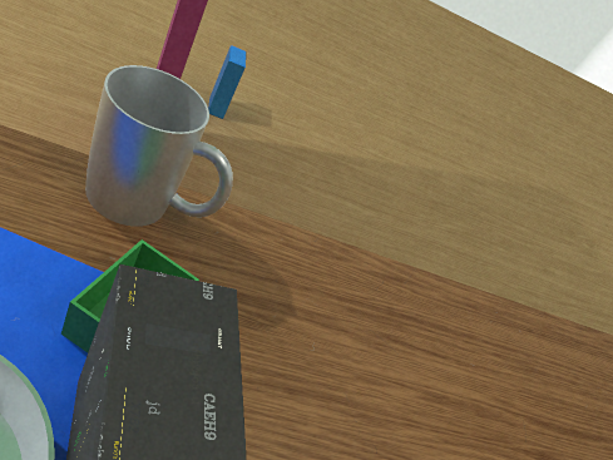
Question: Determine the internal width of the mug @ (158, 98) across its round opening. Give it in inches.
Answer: 2.7

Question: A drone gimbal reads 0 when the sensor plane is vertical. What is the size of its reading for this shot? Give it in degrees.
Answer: 36

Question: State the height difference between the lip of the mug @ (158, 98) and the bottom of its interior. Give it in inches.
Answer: 3.5

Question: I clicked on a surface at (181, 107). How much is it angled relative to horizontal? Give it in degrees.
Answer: 90

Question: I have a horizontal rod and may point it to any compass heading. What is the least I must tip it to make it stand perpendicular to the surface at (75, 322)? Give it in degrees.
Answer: 0

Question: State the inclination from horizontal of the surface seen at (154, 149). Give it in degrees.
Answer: 89

